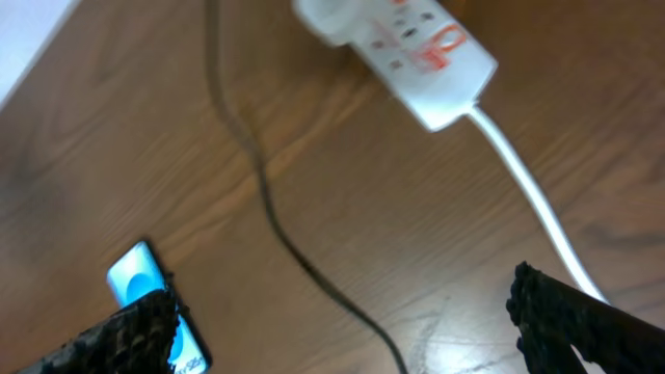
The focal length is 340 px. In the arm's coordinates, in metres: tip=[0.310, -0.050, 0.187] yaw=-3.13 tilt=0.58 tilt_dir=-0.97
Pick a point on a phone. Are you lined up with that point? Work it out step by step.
Phone: at (135, 276)
Going straight down, the gripper lands at: (411, 238)
Offset right in the picture ≈ -0.300 m
Offset up in the picture ≈ -0.057 m
Picture right, in the arm's axes = (cos(yaw), sin(yaw)) = (cos(-3.13), sin(-3.13)) = (-1.000, -0.012)
Picture up, in the arm's axes = (-sin(yaw), cos(yaw)) = (0.012, -1.000)
Move = offset right · picture right + offset up · picture up = -0.300 · (-1.000, -0.012) + (-0.057) · (0.012, -1.000) = (0.299, 0.061) m
New position = tip + move = (0.310, -0.050) + (0.299, 0.061) = (0.609, 0.011) m
Distance to move = √(0.299² + 0.061²) = 0.305 m
Lined up (within 0.02 m)? 0.305 ≥ 0.02, so no
